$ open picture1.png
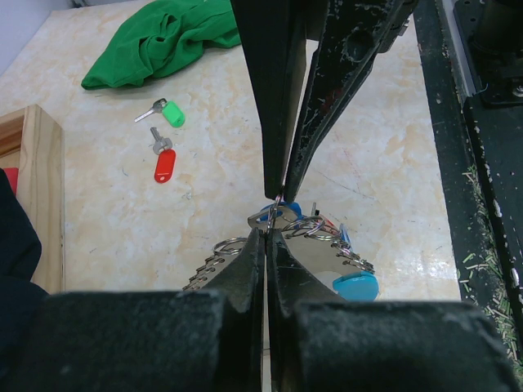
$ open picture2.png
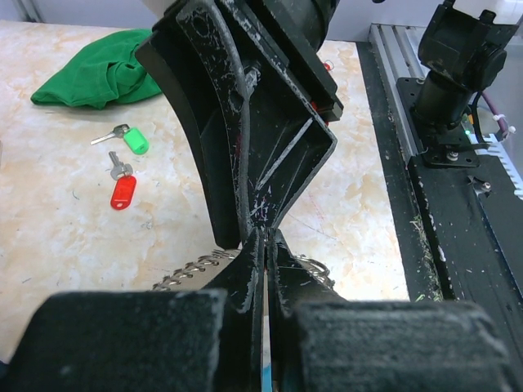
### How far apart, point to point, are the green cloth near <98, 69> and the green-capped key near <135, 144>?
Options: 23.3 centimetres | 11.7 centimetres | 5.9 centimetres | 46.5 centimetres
11.7 centimetres

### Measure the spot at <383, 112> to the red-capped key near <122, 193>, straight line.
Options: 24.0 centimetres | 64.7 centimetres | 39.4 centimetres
39.4 centimetres

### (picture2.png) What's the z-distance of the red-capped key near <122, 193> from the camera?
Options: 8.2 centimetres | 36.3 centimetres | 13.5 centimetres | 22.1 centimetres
36.3 centimetres

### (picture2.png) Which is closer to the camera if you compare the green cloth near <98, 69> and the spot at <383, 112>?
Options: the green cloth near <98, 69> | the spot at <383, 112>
the green cloth near <98, 69>

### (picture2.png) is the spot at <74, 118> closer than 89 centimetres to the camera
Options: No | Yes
Yes

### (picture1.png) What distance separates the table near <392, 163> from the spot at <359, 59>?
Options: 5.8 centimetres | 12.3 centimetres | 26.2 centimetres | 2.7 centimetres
26.2 centimetres

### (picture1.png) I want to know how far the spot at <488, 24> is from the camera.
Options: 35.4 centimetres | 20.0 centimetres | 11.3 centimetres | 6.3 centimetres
35.4 centimetres

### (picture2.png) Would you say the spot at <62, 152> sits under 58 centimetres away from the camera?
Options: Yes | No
Yes

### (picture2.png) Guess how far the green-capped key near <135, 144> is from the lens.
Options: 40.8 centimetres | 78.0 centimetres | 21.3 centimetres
40.8 centimetres

